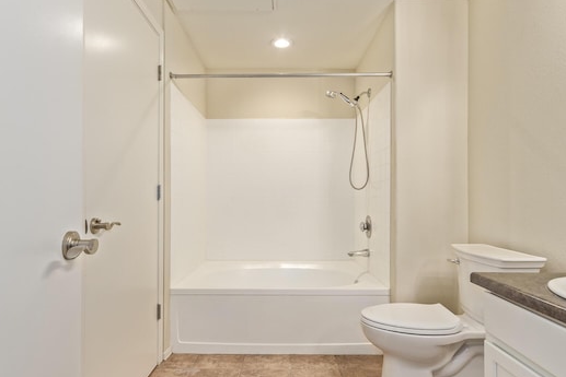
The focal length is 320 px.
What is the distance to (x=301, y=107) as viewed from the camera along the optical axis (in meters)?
3.32

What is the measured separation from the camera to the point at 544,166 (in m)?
1.49

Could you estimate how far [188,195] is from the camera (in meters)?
2.63

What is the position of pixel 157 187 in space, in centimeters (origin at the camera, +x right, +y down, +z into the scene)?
(-78, 0, 198)

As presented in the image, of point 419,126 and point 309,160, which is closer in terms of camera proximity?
point 419,126

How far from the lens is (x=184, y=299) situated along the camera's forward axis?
219cm

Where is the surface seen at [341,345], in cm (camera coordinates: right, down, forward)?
(40, 108, 220)

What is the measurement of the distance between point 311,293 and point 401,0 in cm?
203

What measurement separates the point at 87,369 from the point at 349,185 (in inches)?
102

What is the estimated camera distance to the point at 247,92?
3.30 metres

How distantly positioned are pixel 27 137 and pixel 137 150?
40.5 inches

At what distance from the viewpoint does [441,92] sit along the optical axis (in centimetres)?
214

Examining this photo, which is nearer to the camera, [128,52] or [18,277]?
[18,277]

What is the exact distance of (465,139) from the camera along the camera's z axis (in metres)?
2.13

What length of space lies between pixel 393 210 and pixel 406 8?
1329 mm

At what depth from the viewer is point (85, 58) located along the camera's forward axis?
1226 mm

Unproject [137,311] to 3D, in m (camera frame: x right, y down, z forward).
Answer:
(-0.77, 0.66, 1.70)

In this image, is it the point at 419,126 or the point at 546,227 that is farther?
the point at 419,126

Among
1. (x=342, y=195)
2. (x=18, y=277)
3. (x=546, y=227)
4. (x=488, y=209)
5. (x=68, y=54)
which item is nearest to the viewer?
(x=18, y=277)

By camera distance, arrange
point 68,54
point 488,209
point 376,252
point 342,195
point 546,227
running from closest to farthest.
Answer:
point 68,54 → point 546,227 → point 488,209 → point 376,252 → point 342,195

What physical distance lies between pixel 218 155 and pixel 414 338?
241cm

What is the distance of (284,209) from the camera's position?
3.27 metres

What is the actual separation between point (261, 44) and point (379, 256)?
199 cm
